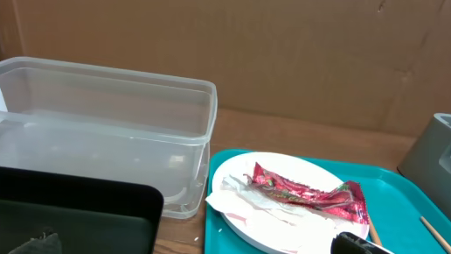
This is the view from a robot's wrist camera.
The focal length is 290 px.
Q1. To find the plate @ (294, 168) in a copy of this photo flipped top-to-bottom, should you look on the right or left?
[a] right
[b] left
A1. a

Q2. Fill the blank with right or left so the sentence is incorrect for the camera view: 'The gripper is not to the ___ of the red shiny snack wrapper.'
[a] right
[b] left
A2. b

